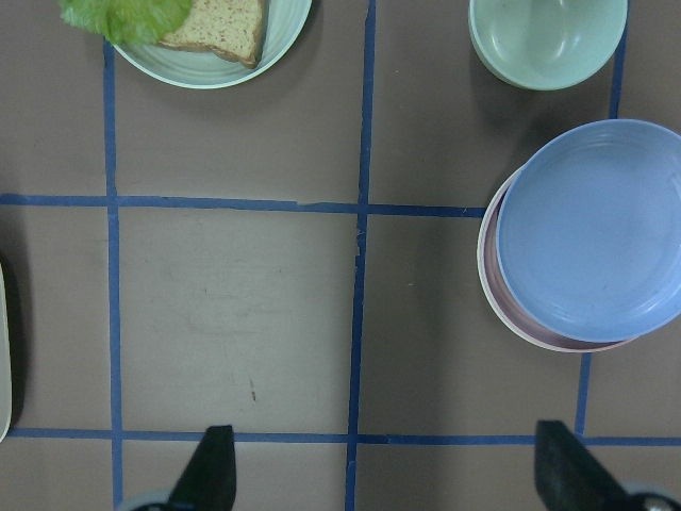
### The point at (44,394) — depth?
50.0 cm

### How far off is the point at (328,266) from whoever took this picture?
49.2 cm

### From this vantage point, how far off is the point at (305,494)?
52.4 cm

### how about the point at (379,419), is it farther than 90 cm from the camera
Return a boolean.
false

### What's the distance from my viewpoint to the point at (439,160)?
48.3 cm

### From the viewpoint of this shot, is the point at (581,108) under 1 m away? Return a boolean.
true

